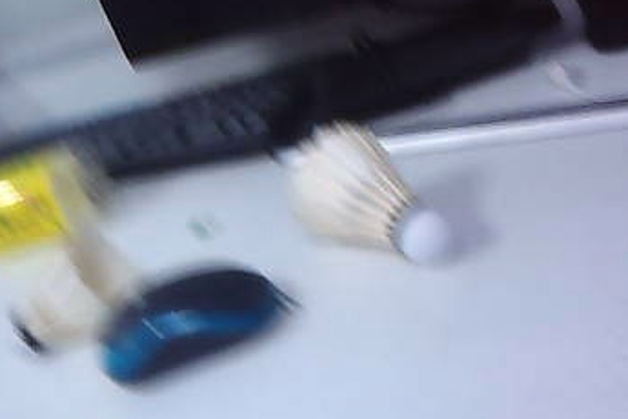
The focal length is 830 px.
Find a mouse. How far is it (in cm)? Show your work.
Location: (195, 314)
Edge pixels: (105, 350), (272, 284)
Span in pixels = sqrt((272 - 105)^2 + (350 - 284)^2) = 180 px
True span: about 9.1 cm
Depth = focal length * true span / span in pixels = 830 * 9.1 / 180 = 42.0 cm
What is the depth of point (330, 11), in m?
0.550
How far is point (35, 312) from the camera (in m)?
0.476
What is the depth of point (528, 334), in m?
0.331
